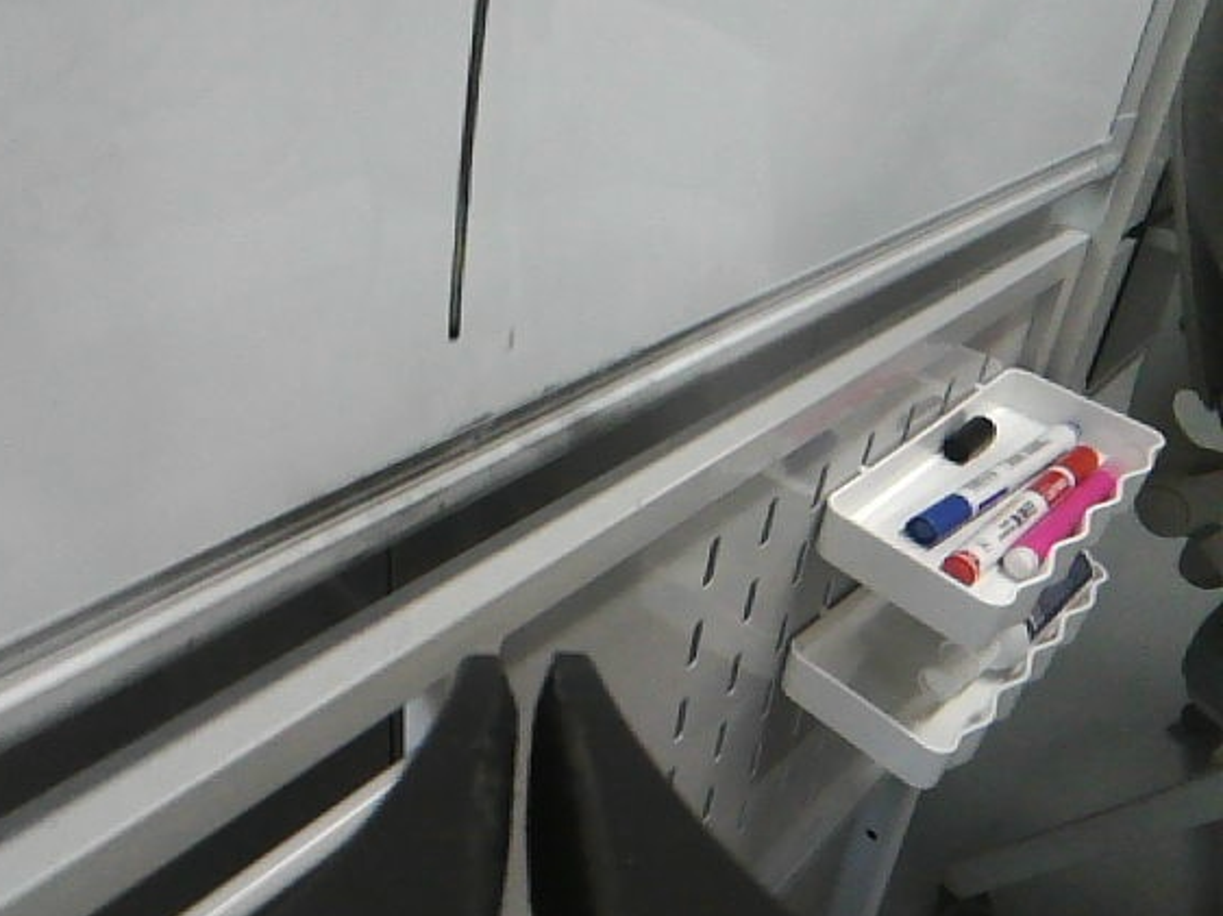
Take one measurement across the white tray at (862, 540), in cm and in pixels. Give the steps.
True span ≈ 9.6 cm
Opposite edges: (922, 432), (1066, 564)
Span in the image = sqrt((1066 - 922)^2 + (564 - 432)^2) = 195 px
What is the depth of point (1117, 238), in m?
0.57
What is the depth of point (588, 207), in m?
0.26
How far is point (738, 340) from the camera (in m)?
0.34
